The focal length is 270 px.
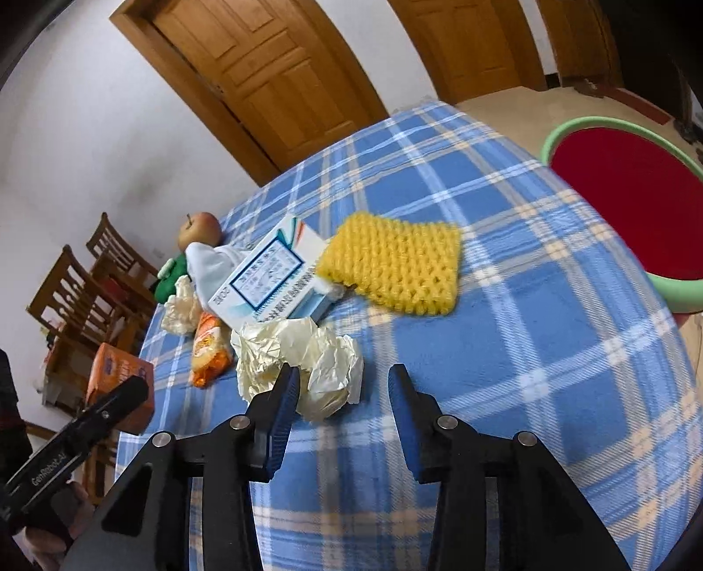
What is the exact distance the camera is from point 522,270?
0.125m

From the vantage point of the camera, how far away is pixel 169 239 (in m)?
1.868

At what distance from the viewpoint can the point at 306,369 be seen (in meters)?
0.123

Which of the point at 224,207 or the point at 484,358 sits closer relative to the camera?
the point at 484,358

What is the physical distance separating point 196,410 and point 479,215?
26.6 centimetres

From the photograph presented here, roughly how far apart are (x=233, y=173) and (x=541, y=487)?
1.958m

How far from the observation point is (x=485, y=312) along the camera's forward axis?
4.92 inches

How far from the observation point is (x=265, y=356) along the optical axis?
0.121m

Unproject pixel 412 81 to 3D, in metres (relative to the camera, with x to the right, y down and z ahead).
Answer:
(0.406, -1.339, 1.223)

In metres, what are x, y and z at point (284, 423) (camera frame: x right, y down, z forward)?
(-0.022, 0.044, 0.089)

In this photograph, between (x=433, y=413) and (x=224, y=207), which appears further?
(x=224, y=207)

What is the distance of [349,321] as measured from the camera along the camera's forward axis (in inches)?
6.53

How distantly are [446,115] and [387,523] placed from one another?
0.394 metres

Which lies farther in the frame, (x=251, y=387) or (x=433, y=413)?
(x=251, y=387)

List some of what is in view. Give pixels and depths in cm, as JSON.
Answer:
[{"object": "crumpled paper ball", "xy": [299, 356], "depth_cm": 12.4}, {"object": "teal-and-white carton", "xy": [273, 272], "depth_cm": 17.9}, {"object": "orange snack packet", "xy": [209, 347], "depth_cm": 19.3}]

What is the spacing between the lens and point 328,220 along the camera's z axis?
0.803 feet

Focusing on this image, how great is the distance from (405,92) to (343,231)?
5.584 ft

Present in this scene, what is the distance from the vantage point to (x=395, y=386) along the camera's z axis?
105mm
